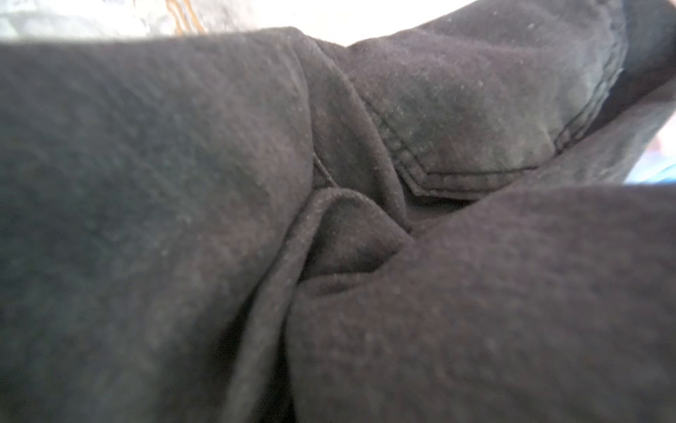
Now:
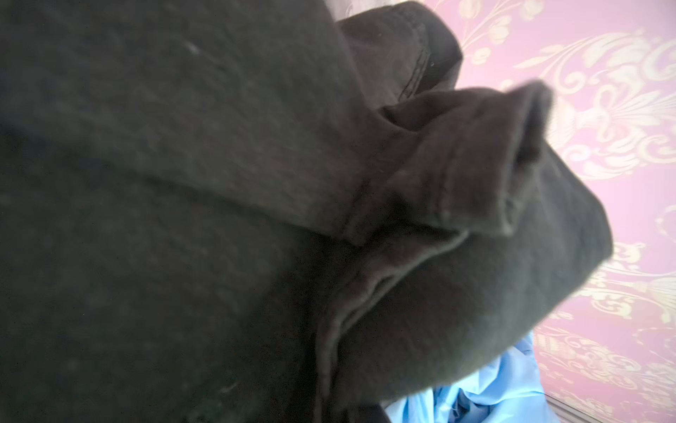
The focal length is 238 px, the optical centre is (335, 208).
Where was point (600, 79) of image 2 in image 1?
out of view
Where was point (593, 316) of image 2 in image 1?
out of view
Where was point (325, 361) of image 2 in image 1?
moved
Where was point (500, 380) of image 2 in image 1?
out of view
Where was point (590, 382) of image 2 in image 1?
out of view
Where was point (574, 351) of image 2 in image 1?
out of view
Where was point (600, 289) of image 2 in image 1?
out of view
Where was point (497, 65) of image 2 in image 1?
out of view
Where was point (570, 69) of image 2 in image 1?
out of view
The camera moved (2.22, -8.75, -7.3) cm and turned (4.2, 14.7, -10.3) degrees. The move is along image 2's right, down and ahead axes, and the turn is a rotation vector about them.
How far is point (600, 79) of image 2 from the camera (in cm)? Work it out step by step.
In image 1: out of view, so can't triangulate
Estimated depth ~ 25.7 cm
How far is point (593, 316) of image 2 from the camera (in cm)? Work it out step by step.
In image 1: out of view, so can't triangulate
Estimated depth ~ 45.0 cm
